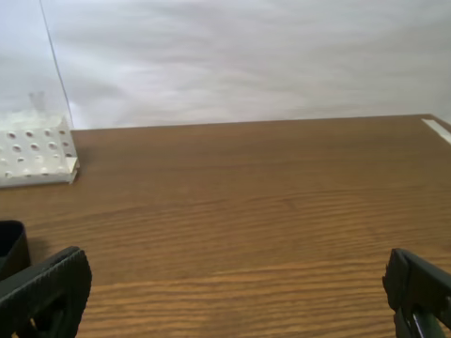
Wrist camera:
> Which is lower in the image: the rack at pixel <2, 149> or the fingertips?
the fingertips
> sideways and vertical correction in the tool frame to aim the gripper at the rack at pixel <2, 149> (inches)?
left 12.4 in and down 3.6 in
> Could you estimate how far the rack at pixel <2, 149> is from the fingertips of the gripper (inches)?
17.2 in
